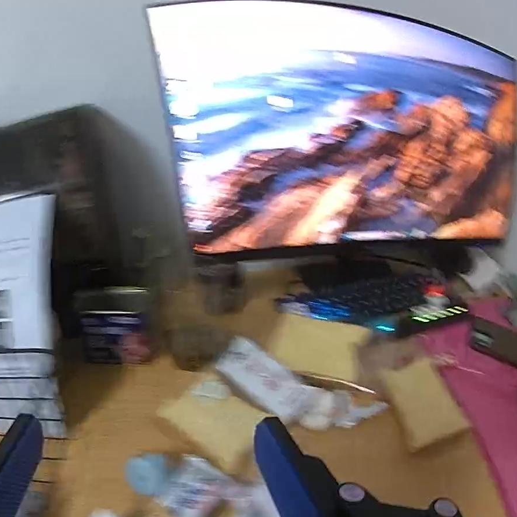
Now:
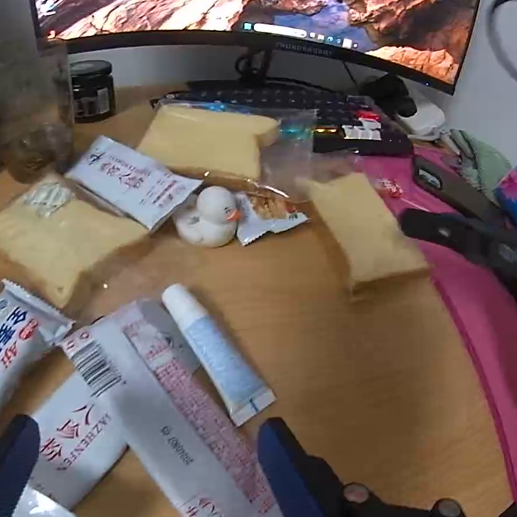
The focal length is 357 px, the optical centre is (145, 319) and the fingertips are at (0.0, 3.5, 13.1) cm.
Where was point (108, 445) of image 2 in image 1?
out of view
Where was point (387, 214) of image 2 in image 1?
[442, 389]
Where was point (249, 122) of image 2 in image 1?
[348, 331]
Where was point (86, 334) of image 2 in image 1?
[247, 493]
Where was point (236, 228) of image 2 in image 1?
[339, 418]
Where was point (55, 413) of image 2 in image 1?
out of view
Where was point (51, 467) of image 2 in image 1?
out of view
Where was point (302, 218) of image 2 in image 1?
[382, 405]
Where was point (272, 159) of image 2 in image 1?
[365, 358]
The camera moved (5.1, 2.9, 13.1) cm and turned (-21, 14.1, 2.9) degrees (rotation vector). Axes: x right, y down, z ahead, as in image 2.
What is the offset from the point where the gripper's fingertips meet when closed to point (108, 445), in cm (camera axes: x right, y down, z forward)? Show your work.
In image 1: out of view, so can't triangulate
Depth: about 16.9 cm
Right of the camera: about -1.9 cm
Down from the camera: about 6.2 cm
From the fingertips = (right, down, depth) - fingertips = (-1.9, 6.2, 16.9) - (0.0, 3.5, 13.1) = (-1.9, 2.7, 3.8) cm
Between the fingers? no
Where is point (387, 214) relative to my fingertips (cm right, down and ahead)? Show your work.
In image 1: (442, 389)
Lens distortion: too large to triangulate
Depth: about 23.9 cm
Right of the camera: about 20.1 cm
Down from the camera: about -8.8 cm
From the fingertips = (right, down, depth) - fingertips = (20.1, -8.8, 23.9) - (0.0, 3.5, 13.1) = (20.1, -12.3, 10.8) cm
Between the fingers? no
